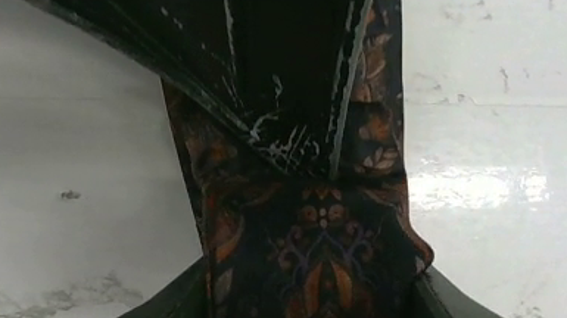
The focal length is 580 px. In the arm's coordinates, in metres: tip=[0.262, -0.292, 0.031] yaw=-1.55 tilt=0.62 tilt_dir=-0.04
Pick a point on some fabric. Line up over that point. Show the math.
Fabric: pixel (315, 262)
Where the gripper would land: (309, 264)
Error right in the image ≈ 0.001 m
Error up in the image ≈ 0.009 m
Image right, in the arm's axes = (cos(yaw), sin(yaw)) = (cos(-1.55), sin(-1.55)) = (0.021, -1.000)
Image up, in the arm's axes = (-sin(yaw), cos(yaw)) = (1.000, 0.021)
Move = error right × image right + error up × image up = 0.001 × (0.021, -1.000) + 0.009 × (1.000, 0.021) = (0.009, -0.001) m
Goal = tip + move = (0.262, -0.292) + (0.009, -0.001) = (0.271, -0.293) m
Distance to move = √(0.009² + (-0.001)²) = 0.009 m
Lined up before moving (within 0.02 m)? 0.009 < 0.02, so yes
